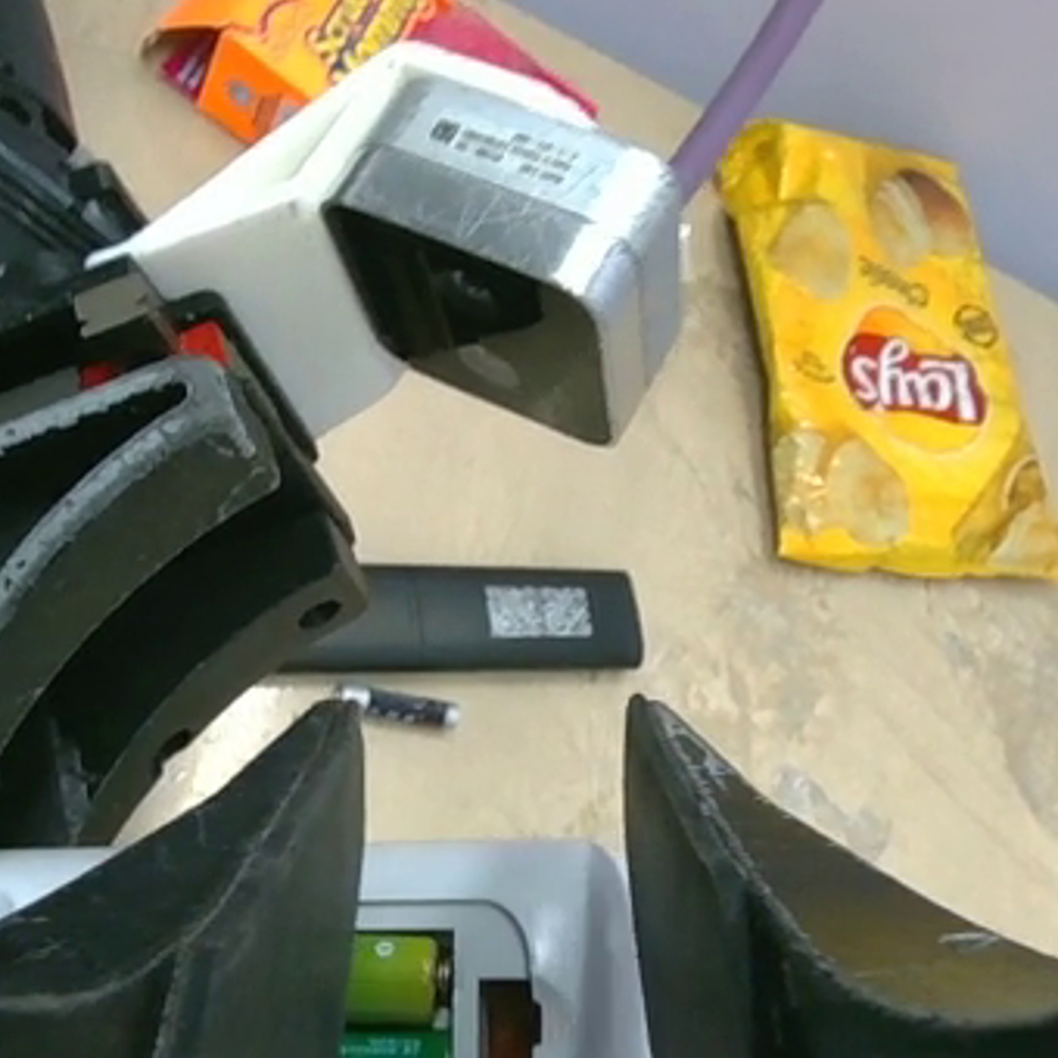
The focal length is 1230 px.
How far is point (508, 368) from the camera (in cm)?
17.3
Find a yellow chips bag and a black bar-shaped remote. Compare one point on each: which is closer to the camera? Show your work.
Yellow chips bag: at (903, 465), depth: about 54.4 cm
Black bar-shaped remote: at (434, 620), depth: about 42.9 cm
Comparison: 42.9 < 54.4
Closer: black bar-shaped remote
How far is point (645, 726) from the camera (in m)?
0.133
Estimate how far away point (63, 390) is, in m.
0.164
